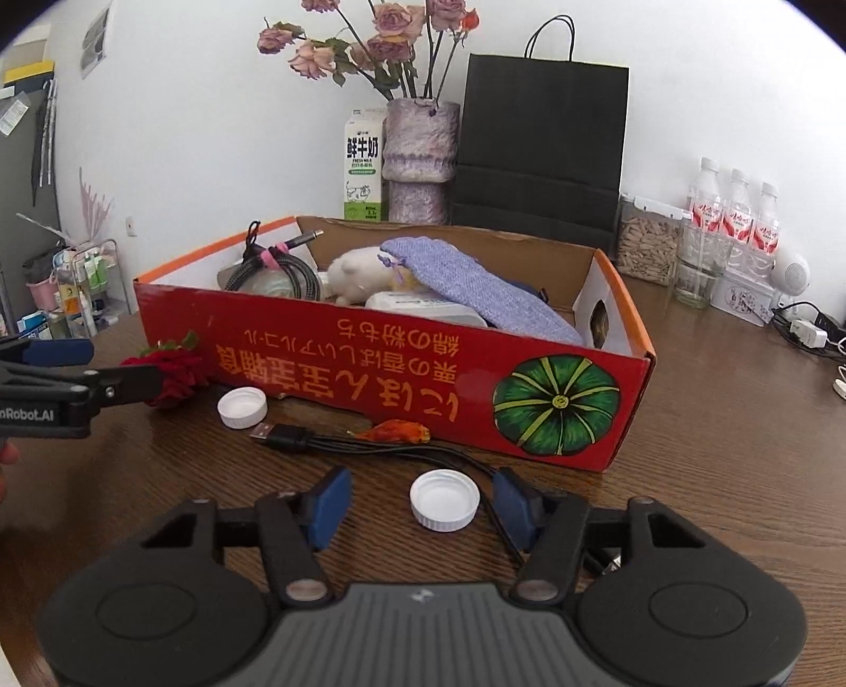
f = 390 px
- With respect to the milk carton seen at (365,192), where is the white round lid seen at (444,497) in depth from the camera: farther or closer?
- closer
- To place the white round lid at the milk carton seen at (365,192), would a person move it down or up in the picture?
- up
- Does the white round lid span less than 2 in in width? Return a boolean.
- true
